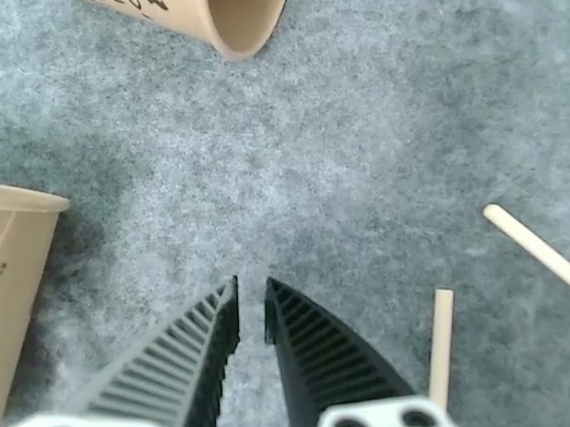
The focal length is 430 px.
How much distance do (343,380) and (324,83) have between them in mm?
111

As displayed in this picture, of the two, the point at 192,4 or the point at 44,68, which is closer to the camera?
the point at 192,4

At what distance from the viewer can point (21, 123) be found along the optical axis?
16.7 centimetres

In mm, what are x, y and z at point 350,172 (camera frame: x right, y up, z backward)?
(24, 15, -155)

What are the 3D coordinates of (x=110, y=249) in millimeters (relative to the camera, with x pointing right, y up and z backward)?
(-64, -13, -158)

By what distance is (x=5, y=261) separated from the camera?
116 mm

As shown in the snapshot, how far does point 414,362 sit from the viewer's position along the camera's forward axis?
146 mm

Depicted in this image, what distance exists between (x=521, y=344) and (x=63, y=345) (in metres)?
0.159

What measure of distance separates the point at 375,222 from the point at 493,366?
6.2 centimetres

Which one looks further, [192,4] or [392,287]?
[392,287]

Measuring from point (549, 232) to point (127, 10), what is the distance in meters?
0.159

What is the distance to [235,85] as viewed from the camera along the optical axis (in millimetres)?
162

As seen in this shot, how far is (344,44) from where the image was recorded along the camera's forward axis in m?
0.161

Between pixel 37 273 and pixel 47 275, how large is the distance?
2.0 centimetres

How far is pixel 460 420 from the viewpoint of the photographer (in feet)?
0.467

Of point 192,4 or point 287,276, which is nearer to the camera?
point 192,4

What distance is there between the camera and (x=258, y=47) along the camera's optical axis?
0.512ft

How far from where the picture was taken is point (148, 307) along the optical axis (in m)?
0.154

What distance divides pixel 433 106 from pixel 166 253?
11.0cm

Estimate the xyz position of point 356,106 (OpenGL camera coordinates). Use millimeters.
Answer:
(26, 39, -158)

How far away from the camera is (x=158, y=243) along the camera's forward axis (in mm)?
157
